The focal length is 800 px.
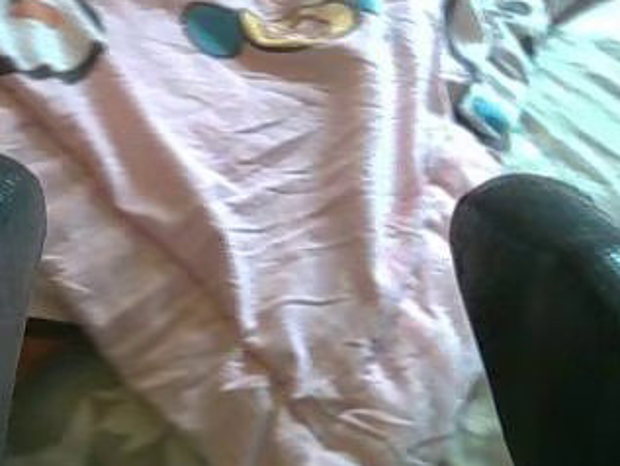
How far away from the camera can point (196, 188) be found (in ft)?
1.252

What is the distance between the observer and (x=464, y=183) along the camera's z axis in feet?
1.536

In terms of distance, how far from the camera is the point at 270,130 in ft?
1.433

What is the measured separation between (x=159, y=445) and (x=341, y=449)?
86 mm

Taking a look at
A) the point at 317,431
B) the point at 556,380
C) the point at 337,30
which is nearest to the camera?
the point at 556,380

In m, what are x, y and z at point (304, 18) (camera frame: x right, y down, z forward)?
(-0.004, -0.141, 0.512)

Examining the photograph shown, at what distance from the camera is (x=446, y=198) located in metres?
0.460

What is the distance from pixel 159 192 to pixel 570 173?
26.8 cm

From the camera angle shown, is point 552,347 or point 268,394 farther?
point 268,394

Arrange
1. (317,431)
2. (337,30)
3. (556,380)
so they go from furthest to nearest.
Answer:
1. (337,30)
2. (317,431)
3. (556,380)

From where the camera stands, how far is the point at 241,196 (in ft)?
1.331

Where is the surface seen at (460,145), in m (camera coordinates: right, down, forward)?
(0.089, -0.053, 0.493)

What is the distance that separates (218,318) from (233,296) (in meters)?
0.013

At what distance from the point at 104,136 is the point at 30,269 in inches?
11.64

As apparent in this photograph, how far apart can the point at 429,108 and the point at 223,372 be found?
22.8cm

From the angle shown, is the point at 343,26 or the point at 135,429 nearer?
the point at 135,429

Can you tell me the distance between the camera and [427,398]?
1.216 ft

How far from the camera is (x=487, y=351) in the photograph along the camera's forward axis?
0.329 ft

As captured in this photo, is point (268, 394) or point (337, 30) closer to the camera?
point (268, 394)

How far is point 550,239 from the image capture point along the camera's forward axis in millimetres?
83

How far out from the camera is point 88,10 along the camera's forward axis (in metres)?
0.462

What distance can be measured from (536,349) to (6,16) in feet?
1.262

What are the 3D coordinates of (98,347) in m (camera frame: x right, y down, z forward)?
(-0.099, 0.054, 0.364)
